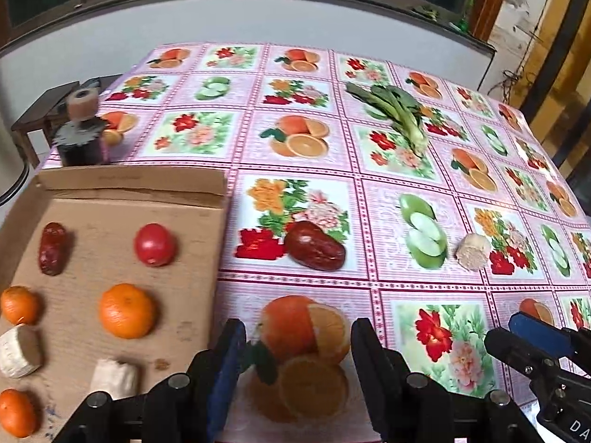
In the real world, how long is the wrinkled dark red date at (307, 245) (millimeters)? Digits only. 47
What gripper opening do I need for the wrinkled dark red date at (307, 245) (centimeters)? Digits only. 3
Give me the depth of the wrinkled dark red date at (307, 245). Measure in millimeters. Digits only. 205
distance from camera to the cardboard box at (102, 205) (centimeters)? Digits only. 22
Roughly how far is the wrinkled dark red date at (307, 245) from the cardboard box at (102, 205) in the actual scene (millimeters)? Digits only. 192
